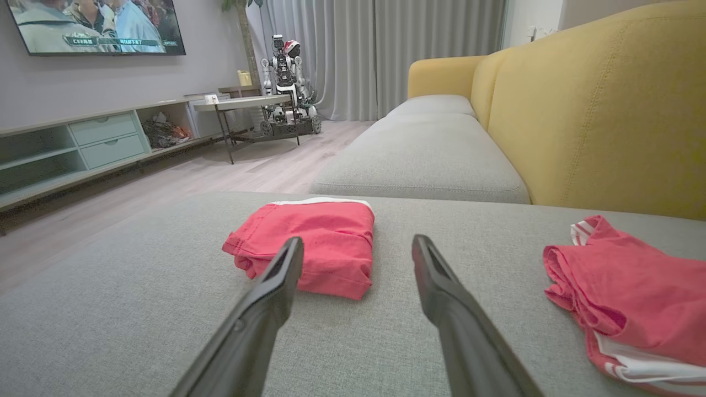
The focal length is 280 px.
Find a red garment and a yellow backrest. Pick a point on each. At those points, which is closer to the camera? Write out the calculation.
Red garment: pixel (329, 221), depth ≈ 33.1 cm
Yellow backrest: pixel (597, 128), depth ≈ 47.7 cm
Compare the depths: 33.1 < 47.7
Closer: red garment
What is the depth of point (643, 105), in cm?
43.2
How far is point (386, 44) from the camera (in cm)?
355.7
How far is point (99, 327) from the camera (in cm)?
27.7
